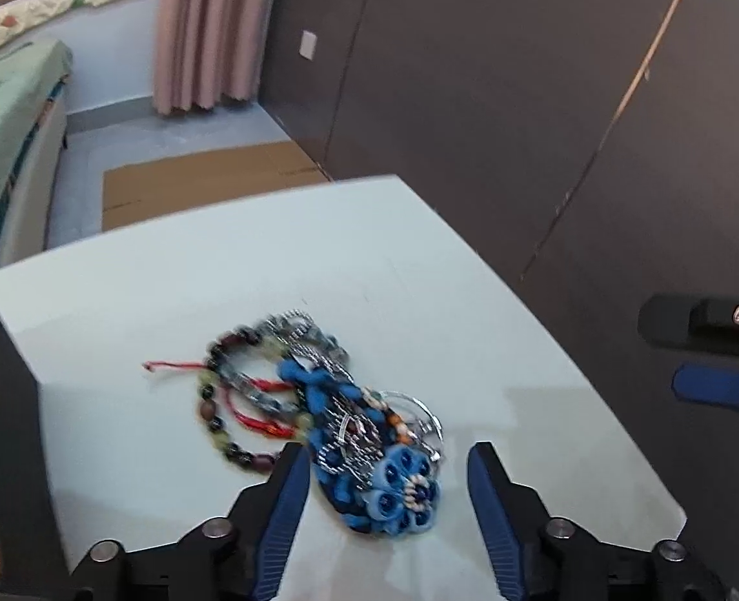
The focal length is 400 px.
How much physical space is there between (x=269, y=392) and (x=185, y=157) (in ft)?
4.002

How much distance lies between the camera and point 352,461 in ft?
0.517

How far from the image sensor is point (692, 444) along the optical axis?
0.421 m

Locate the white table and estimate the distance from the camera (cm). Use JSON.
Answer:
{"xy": [446, 300], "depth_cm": 25.5}

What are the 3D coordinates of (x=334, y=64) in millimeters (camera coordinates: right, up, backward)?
(-105, 686, -1002)

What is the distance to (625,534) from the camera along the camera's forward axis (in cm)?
15.9

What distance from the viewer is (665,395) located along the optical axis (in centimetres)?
46.2

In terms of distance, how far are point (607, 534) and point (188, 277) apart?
0.928 feet

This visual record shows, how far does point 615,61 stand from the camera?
41.6 cm

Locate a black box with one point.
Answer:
[15,448]

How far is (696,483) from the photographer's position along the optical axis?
1.346ft

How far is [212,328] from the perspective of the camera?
202 millimetres

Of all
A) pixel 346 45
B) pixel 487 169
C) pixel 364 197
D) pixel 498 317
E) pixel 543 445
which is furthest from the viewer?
pixel 346 45

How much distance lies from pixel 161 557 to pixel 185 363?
0.131m

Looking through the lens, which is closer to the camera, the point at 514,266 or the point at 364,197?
the point at 364,197

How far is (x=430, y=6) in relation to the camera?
2.185ft

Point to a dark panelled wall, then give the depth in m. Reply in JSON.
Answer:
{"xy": [511, 61], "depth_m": 0.566}

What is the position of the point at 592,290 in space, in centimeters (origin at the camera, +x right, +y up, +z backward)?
(34.7, 2.3, -55.2)

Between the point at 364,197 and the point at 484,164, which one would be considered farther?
the point at 484,164

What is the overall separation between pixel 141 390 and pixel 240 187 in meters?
1.004
